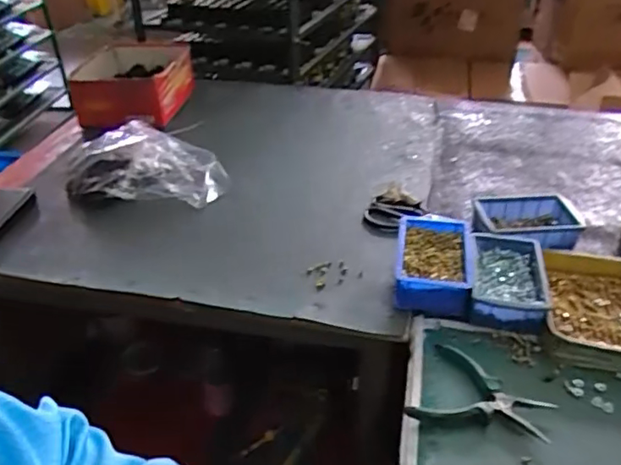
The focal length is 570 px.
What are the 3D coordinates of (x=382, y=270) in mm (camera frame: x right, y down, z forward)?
(104, 54, 822)

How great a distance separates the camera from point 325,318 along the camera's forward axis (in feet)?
2.434

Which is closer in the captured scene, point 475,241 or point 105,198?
point 475,241

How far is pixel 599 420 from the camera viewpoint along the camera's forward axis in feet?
2.017

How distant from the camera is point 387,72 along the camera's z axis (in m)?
2.305

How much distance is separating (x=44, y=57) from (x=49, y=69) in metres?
0.068

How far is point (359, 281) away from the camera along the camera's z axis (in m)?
0.815

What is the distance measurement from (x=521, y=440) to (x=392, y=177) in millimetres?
585

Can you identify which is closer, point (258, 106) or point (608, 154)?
point (608, 154)

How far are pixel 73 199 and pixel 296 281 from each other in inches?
16.24

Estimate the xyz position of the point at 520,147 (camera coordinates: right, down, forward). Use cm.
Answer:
(42.5, -17.2, 115.2)

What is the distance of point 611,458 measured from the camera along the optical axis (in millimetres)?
579

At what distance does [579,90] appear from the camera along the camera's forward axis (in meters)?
1.855

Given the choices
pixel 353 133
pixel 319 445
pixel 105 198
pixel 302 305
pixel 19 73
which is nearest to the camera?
pixel 302 305

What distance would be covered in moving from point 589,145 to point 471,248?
53.9 cm

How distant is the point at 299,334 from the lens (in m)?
0.760

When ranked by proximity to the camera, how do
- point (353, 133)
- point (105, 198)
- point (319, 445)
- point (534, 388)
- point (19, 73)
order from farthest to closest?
point (19, 73), point (353, 133), point (319, 445), point (105, 198), point (534, 388)

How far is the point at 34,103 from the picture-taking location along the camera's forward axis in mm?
2526

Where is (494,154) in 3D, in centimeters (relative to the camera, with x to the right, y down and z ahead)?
(36.4, -15.5, 112.9)

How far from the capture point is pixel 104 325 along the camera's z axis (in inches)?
49.71

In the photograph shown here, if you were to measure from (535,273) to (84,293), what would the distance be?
629mm

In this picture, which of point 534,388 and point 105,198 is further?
point 105,198

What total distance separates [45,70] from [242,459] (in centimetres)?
194.2
